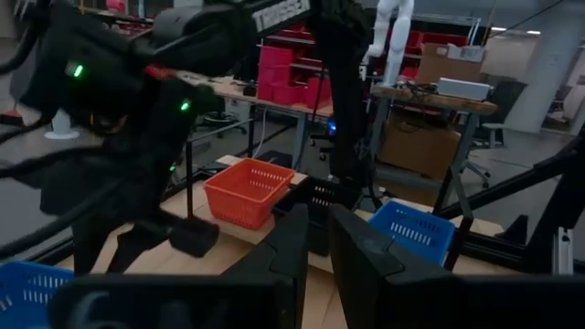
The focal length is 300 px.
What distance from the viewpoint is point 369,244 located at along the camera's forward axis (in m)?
0.073

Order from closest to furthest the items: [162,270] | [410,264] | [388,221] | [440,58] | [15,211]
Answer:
[410,264] < [162,270] < [388,221] < [15,211] < [440,58]

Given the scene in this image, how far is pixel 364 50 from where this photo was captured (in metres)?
0.464

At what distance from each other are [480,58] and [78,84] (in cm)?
269.5

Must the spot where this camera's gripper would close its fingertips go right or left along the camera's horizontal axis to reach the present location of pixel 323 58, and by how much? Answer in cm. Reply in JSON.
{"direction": "right", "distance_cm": 3.5}

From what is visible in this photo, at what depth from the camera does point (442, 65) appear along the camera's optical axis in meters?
2.307

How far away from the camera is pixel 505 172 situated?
338.8cm

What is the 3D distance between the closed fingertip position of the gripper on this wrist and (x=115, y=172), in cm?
18.7

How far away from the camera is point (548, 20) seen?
153.82 inches

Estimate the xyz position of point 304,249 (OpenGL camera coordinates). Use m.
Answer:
(0.003, -0.021, -0.074)

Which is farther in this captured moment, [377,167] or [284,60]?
[377,167]

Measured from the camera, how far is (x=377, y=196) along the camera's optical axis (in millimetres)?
741

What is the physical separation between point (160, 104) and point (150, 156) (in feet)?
0.145

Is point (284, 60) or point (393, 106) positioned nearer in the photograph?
point (284, 60)

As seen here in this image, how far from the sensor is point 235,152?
130.29 inches

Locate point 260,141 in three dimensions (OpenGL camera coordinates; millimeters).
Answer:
(-389, 301, -3436)

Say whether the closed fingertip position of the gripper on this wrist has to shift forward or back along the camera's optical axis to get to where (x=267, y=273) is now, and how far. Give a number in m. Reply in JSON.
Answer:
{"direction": "back", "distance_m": 0.051}

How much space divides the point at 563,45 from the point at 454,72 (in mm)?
3014

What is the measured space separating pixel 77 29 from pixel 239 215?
33.5 centimetres

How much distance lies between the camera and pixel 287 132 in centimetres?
386.0

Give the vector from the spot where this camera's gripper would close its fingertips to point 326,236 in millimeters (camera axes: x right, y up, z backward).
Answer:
(37, -83, -327)

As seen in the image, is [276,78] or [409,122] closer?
[276,78]

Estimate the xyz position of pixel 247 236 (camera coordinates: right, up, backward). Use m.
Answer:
(-0.077, -0.113, -0.484)

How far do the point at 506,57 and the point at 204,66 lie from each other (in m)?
5.166

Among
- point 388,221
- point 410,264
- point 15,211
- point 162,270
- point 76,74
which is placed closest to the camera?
point 410,264

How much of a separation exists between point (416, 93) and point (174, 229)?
80.26 inches

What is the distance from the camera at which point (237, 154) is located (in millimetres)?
3232
